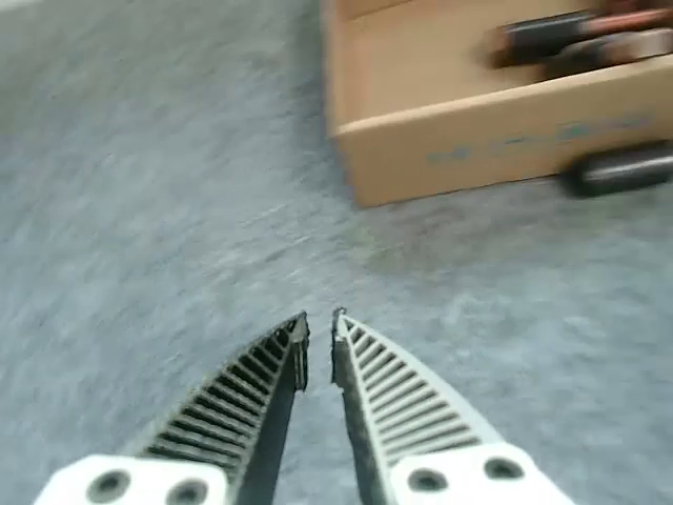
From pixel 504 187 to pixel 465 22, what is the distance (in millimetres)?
116

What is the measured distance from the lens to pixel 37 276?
26.1cm

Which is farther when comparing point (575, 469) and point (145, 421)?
point (145, 421)

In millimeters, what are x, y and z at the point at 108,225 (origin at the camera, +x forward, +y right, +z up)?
(266, -127, 16)

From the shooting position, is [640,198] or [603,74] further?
[640,198]

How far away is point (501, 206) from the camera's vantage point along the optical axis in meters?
0.208

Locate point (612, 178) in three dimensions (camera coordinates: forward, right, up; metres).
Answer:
(0.188, 0.110, 0.030)

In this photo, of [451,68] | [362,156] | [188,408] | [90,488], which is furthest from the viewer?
[451,68]

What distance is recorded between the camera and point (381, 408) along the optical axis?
90 mm

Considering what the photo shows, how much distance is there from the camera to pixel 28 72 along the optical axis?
0.374 metres

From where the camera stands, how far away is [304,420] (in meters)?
0.184

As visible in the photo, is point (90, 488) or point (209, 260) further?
point (209, 260)

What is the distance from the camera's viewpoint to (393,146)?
188 millimetres

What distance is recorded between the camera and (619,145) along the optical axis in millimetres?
194

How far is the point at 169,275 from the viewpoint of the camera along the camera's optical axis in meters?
0.237

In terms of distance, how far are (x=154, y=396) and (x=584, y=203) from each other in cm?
20.1

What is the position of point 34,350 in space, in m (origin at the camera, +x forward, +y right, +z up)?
(0.236, -0.149, -0.048)

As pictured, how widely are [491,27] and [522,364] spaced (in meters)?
0.188

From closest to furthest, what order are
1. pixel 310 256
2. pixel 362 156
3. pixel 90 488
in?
pixel 90 488
pixel 362 156
pixel 310 256

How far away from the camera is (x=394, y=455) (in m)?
0.079

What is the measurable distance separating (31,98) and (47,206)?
0.402 ft

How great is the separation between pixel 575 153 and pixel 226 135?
7.24 inches

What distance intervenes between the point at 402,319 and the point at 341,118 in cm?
8.5
